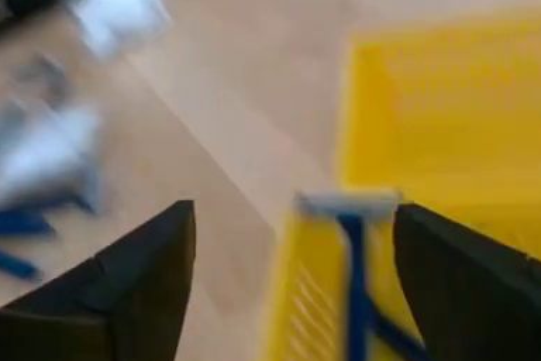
is there a blue-handled stick here
Format: JSON Answer: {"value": true}
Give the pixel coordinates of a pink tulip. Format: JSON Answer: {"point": null}
